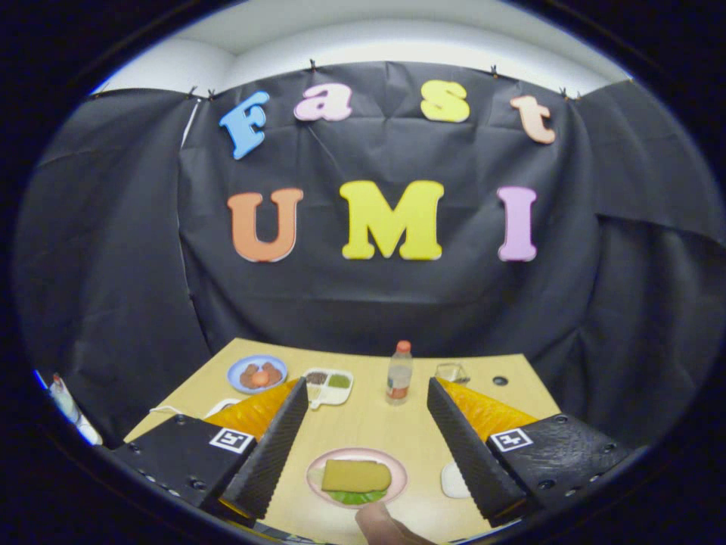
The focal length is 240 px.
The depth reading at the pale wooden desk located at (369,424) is 50 cm.
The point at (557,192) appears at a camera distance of 67 cm.
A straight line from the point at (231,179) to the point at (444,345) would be 115 cm long.
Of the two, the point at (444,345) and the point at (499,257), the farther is the point at (444,345).
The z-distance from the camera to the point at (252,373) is 65 cm.
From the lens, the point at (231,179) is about 80 cm away.
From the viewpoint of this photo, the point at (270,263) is 88 cm away.
